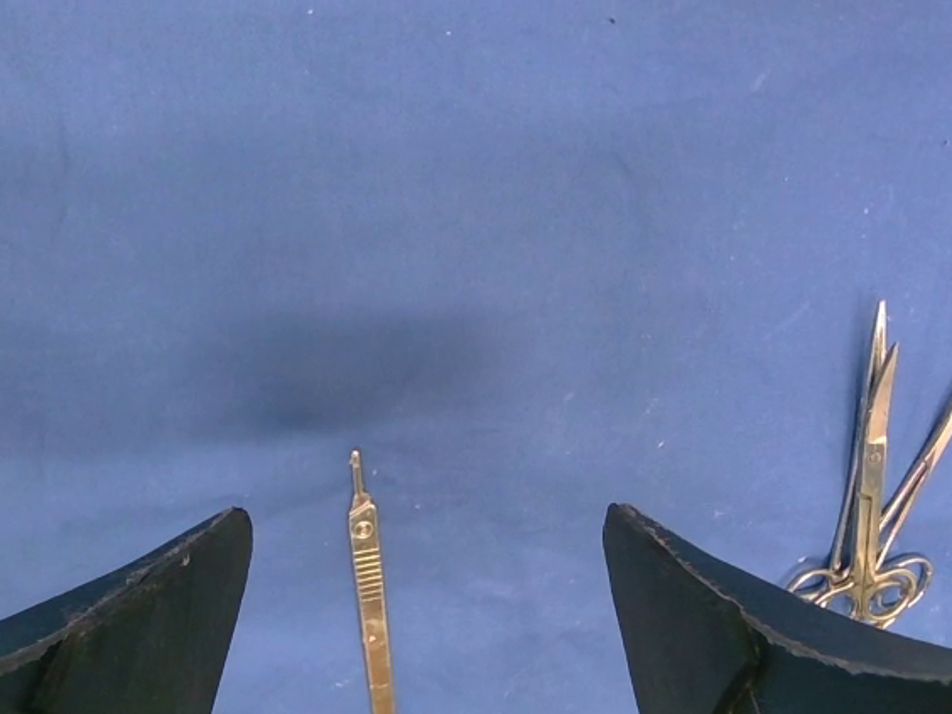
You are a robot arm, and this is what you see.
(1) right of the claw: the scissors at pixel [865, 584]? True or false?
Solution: true
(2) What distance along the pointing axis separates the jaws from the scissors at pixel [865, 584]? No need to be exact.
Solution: That'd be 5 cm.
